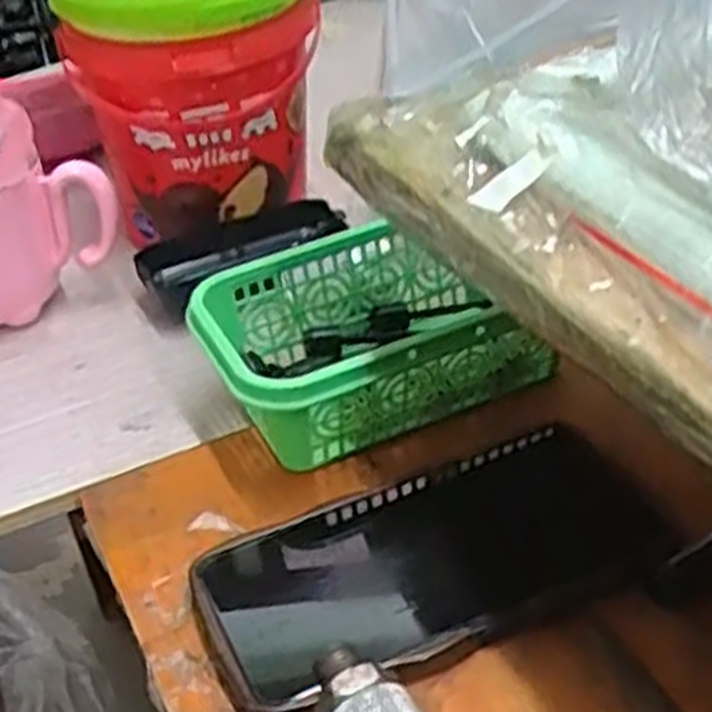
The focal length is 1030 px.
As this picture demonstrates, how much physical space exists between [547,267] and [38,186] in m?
0.285

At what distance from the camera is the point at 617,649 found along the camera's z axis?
348mm

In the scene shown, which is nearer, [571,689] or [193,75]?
[571,689]

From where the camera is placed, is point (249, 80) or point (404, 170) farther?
point (249, 80)

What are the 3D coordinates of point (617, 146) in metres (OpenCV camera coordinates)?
(0.077, -0.062, 0.314)

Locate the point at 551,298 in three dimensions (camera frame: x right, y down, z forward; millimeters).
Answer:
(52, -15, 280)

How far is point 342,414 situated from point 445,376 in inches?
1.88

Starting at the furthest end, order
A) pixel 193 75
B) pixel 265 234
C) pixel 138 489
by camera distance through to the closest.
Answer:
1. pixel 265 234
2. pixel 193 75
3. pixel 138 489

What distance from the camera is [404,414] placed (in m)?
0.430

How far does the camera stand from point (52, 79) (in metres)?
0.613

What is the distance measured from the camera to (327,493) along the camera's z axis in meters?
0.405

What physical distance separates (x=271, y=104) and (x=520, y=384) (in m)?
0.193

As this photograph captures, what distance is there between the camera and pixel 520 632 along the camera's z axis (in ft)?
1.149

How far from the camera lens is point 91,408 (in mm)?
469

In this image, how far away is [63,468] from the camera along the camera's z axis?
0.437 meters

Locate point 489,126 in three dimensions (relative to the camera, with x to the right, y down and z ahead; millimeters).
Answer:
(42, -73, 334)

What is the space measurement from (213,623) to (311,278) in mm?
170

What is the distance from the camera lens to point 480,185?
0.321m

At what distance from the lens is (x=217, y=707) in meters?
0.338

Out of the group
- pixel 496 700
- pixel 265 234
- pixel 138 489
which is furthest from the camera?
pixel 265 234

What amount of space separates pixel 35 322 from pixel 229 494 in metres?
0.177

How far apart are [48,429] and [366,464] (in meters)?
0.151
